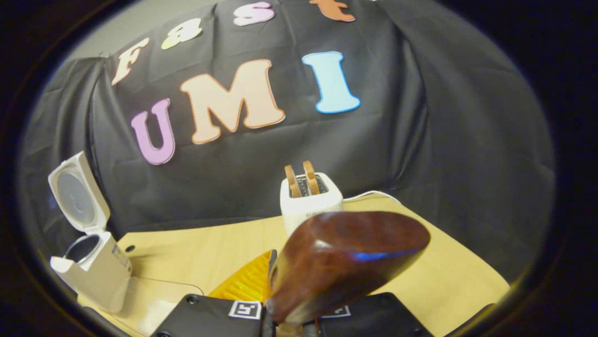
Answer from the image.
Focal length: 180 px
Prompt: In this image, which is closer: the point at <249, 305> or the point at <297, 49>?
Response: the point at <249, 305>

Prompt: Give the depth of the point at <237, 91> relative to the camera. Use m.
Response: 0.632 m

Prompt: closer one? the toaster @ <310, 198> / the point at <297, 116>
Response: the toaster @ <310, 198>

